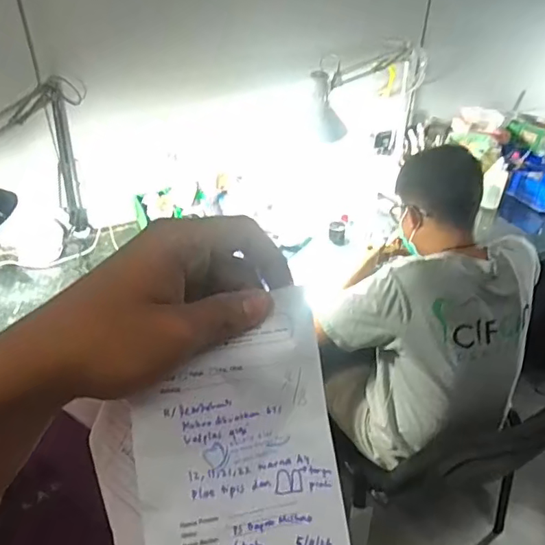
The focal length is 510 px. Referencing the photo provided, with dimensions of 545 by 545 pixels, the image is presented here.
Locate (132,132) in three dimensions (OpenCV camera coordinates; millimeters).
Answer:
(-390, -390, 1430)

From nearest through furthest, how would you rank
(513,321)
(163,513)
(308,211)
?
(163,513), (513,321), (308,211)

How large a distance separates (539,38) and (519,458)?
1335mm

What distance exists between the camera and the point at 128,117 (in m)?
1.419

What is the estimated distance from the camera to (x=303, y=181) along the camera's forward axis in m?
1.578

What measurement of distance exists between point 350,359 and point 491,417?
0.346 m

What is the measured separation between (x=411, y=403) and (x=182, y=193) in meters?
0.848

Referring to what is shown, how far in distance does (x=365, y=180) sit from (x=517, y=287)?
708 millimetres

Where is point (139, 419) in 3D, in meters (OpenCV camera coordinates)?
(-0.070, 0.077, 0.269)

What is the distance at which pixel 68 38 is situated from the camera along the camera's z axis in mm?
1250

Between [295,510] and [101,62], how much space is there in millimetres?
1345

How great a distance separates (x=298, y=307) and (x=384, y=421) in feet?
3.205

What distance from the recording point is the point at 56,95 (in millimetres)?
1237

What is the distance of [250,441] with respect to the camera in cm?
28.1

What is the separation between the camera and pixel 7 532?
0.824m

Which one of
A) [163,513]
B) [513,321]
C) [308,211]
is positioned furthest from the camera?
[308,211]

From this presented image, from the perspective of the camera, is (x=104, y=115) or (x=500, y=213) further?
(x=500, y=213)

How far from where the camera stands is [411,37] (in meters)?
1.540

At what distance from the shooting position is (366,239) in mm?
1458

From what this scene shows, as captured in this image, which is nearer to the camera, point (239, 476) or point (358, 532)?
point (239, 476)

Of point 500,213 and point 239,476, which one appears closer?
point 239,476

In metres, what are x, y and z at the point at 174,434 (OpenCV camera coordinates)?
(-0.052, 0.086, 0.273)

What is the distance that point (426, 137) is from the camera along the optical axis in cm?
169.7
